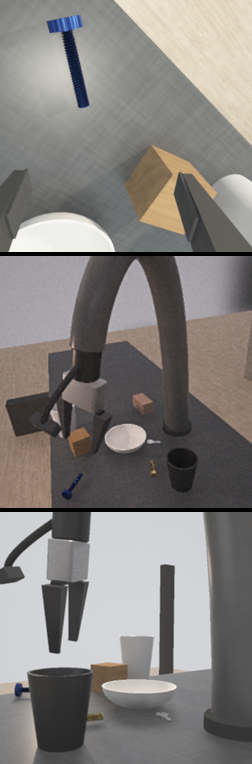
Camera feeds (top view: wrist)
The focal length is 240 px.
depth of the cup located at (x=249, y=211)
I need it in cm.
23.6 centimetres

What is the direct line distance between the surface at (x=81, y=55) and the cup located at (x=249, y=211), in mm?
207 millimetres

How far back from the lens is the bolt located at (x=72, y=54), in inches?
6.9 inches

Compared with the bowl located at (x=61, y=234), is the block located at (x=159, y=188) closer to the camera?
Yes

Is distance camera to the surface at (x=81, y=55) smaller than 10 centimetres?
No

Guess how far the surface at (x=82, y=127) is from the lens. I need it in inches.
8.6 inches

